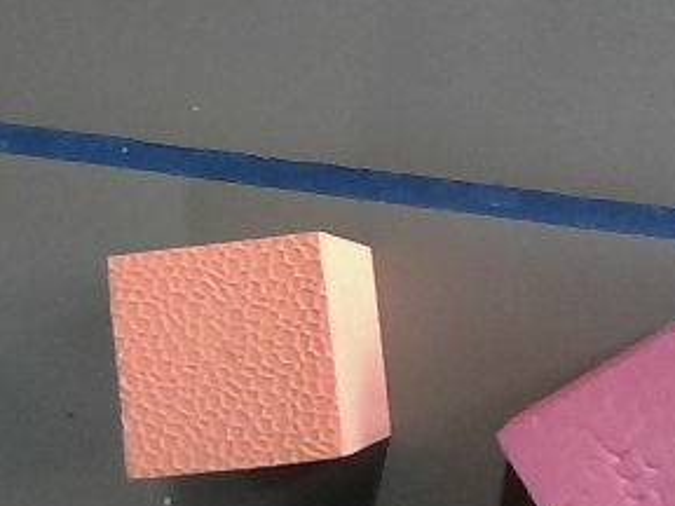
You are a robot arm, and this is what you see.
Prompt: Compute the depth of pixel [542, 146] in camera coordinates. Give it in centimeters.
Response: 33.5 cm.

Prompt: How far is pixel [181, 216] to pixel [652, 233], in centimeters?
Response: 15.1 cm.

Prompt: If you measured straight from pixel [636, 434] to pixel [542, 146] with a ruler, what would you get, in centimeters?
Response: 10.5 cm.

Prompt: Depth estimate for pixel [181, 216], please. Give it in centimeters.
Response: 36.2 cm.

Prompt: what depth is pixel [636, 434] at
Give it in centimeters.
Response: 26.8 cm.

